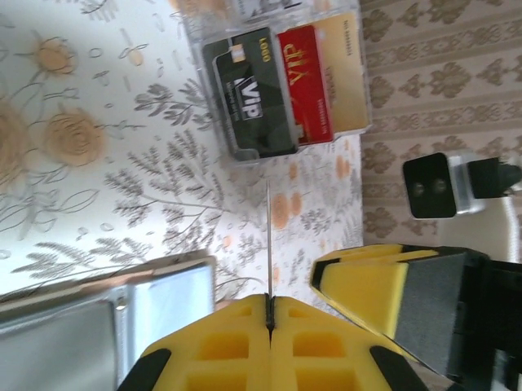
Looking at the black VIP card at pixel x=240, y=63, how wide is it? A rough figure will do. Answer: roughly 0.05 m
Figure out the length of the black VIP card at pixel x=240, y=63. A rough figure will do. Answer: roughly 0.09 m
